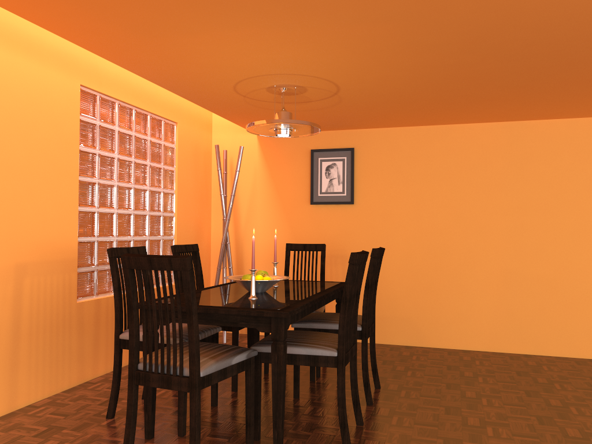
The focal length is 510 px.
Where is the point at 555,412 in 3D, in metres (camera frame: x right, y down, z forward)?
(1.28, 0.94, 2.53)

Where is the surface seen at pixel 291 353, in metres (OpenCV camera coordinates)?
(-0.02, 0.55, 2.13)

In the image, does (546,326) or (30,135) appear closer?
(30,135)

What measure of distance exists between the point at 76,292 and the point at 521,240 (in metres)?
3.04

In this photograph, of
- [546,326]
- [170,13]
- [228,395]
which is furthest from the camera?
[546,326]

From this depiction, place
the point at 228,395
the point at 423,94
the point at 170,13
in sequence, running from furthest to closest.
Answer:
the point at 423,94 → the point at 228,395 → the point at 170,13

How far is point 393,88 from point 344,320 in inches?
59.2

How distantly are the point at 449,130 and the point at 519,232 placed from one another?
3.02 ft

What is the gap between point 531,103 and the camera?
327 centimetres

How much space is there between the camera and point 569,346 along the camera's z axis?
3664 millimetres

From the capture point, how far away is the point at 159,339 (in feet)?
7.59

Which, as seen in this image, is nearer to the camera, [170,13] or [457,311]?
[170,13]

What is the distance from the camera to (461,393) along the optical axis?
2.81 meters

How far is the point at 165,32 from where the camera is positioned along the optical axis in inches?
84.4

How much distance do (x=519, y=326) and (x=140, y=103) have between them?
10.3ft

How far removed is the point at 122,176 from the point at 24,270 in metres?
0.98

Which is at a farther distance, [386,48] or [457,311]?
[457,311]

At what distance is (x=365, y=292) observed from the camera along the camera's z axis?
2.65 metres

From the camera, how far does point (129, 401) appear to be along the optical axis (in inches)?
73.3

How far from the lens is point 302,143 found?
4.28 m

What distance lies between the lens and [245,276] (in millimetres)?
2574

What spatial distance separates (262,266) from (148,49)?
2364 millimetres

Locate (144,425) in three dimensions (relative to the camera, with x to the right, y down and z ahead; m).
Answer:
(-0.69, 0.92, 2.33)
